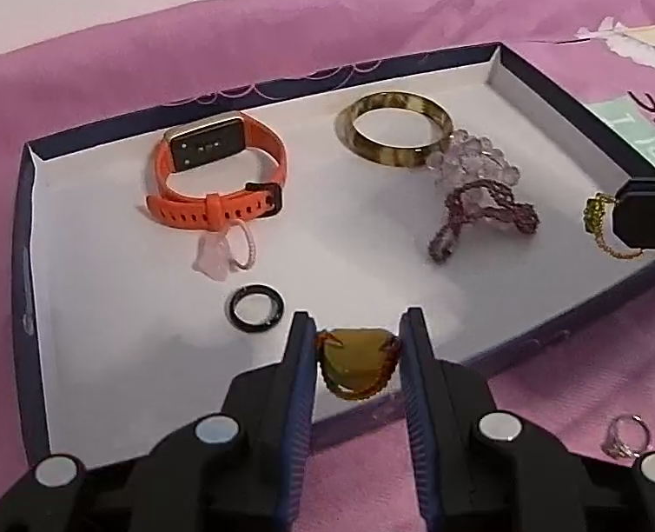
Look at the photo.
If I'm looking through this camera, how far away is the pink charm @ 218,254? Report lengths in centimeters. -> ~23.2 cm
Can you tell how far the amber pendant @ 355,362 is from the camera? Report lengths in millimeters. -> ~122 mm
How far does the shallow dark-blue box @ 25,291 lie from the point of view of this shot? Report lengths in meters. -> ~0.191 m
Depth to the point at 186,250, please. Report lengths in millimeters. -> ~237 mm
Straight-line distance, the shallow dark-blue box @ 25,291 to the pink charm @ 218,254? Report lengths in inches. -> ~3.4 in
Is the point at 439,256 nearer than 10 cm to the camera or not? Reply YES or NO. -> NO
